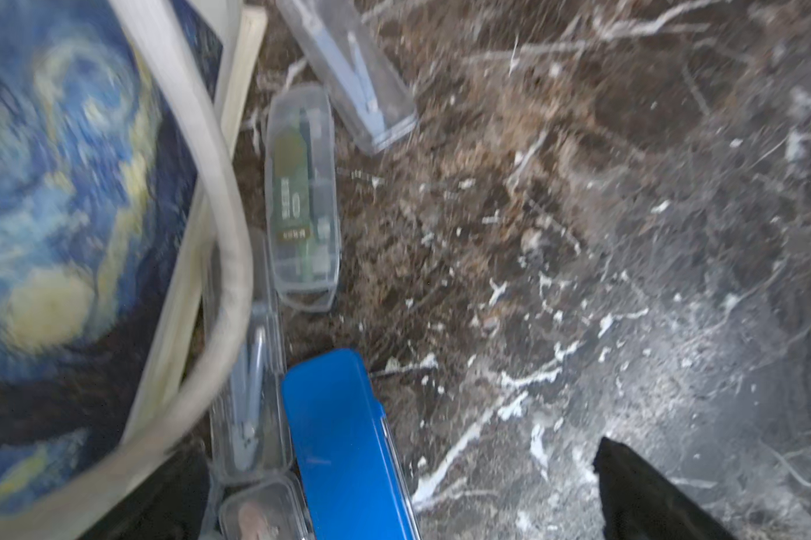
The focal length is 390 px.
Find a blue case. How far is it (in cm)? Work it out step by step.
Position in the image: (368, 538)
Edges: (305, 495), (399, 468)
Size in pixels = √((399 − 305)² + (495 − 468)²) = 98 px
True size ≈ 5.5 cm
Distance = focal length × true size ÷ size in pixels = 390 × 5.5 ÷ 98 = 21.9 cm
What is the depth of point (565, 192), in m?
0.24
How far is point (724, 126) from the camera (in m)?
0.23
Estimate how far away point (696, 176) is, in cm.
23.1
